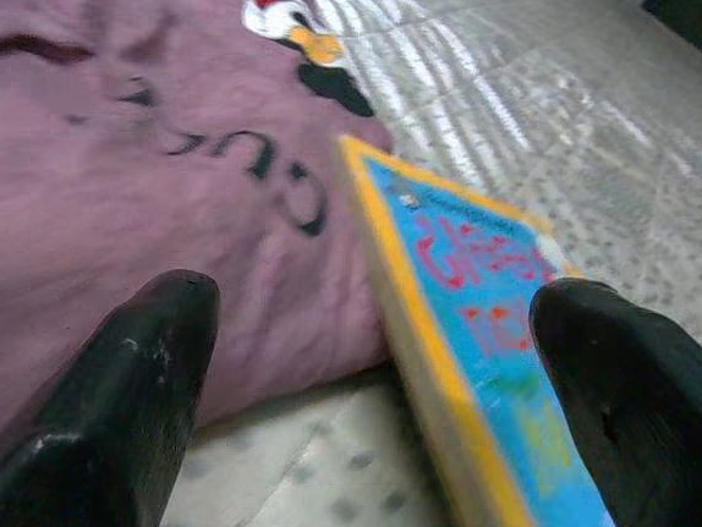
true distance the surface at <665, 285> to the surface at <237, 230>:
30.7 cm.
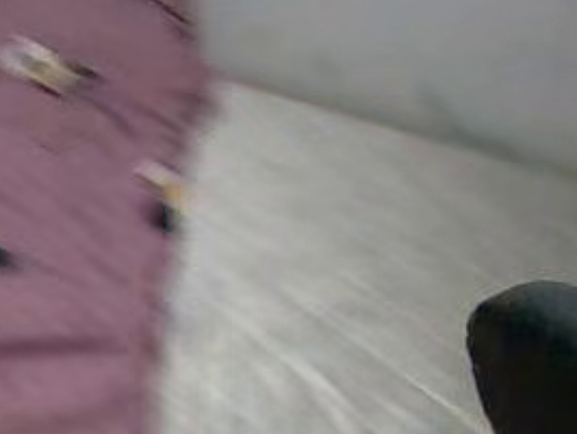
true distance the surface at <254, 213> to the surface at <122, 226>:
21.7 cm.
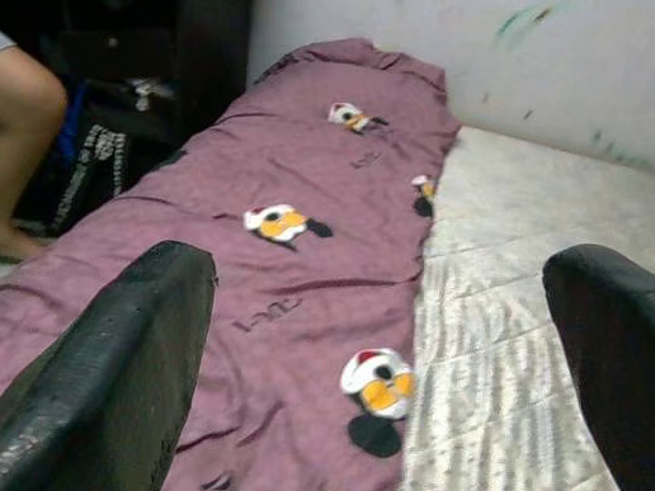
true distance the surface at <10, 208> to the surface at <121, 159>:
24.1 cm.
